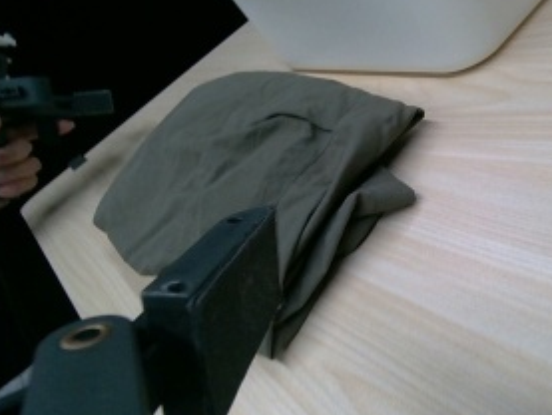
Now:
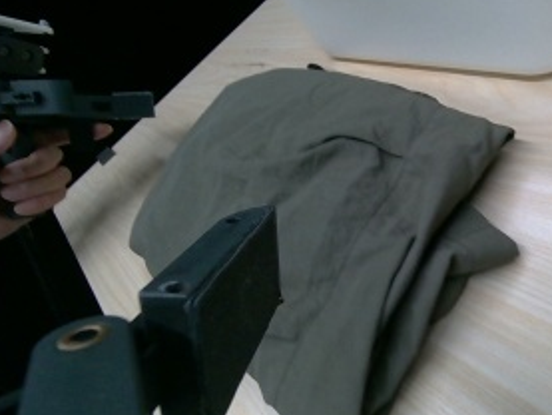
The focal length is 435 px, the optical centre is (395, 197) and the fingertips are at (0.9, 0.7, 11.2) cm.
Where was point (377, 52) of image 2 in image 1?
[327, 61]
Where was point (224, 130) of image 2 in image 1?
[186, 120]
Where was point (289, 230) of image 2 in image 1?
[231, 186]
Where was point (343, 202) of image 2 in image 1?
[278, 162]
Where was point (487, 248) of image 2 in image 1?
[388, 193]
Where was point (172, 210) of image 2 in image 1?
[135, 187]
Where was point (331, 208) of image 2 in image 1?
[267, 167]
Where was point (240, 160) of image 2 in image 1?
[196, 138]
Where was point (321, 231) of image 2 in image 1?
[257, 184]
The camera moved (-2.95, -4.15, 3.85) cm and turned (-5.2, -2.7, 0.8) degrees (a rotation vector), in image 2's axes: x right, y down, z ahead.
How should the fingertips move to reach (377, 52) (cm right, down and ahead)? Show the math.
In image 1: (327, 61)
Lens distortion: small
Without the rotation = (327, 61) rotated by (5.2, 2.7, -0.8) degrees = (344, 18)
Shift in y = 18 - 52 = -34 px
Pixels from centre = 18 - 197 = -179 px
Depth = (focal length · move down - pixels from centre · move ahead) / shift = (435 · (-4.15) - (-179) · 3.85) / (-34) = (-1805.25 - (-689.15)) / (-34) = -1116.1 / (-34) = 32.8 cm
Right of the camera = (x - centre x) · depth / focal length = (377 - 395) · 32.8 / 435 = -1.4 cm
Down from the camera = (y - centre y) · depth / focal length = (52 - 197) · 32.8 / 435 = -10.9 cm
From the fingertips = (right, down, depth) - fingertips = (-1.4, -10.9, 32.8) - (0.9, 0.7, 11.2) = (-2.3, -11.6, 21.6) cm
Is that point where the fingertips would close? no
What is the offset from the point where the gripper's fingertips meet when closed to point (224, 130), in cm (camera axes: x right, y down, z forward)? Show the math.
In image 1: (186, 120)
Lens distortion: small
Without the rotation = (186, 120) rotated by (5.2, 2.7, -0.8) degrees = (206, 83)
Shift in y = 83 - 130 = -47 px
Pixels from centre = 83 - 197 = -114 px
Depth = (focal length · move down - pixels from centre · move ahead) / shift = (435 · (-4.15) - (-114) · 3.85) / (-47) = (-1805.25 - (-438.9)) / (-47) = -1366.35 / (-47) = 29.1 cm
Right of the camera ≈ -11.6 cm
Down from the camera ≈ -4.5 cm
From the fingertips = (right, down, depth) - fingertips = (-11.6, -4.5, 29.1) - (0.9, 0.7, 11.2) = (-12.5, -5.2, 17.9) cm
Is that point where the fingertips would close? no
